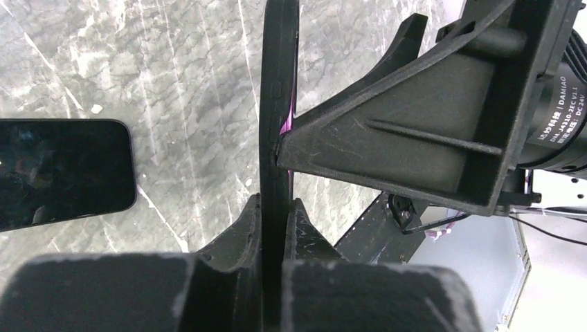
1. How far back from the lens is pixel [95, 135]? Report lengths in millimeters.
218 millimeters
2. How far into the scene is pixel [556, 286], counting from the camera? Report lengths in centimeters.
93.8 centimeters
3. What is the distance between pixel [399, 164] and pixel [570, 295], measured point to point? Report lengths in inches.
48.4 inches
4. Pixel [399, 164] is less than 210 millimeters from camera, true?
yes
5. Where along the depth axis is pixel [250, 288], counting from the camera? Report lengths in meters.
0.049 meters
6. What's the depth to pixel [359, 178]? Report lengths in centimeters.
11.4 centimeters
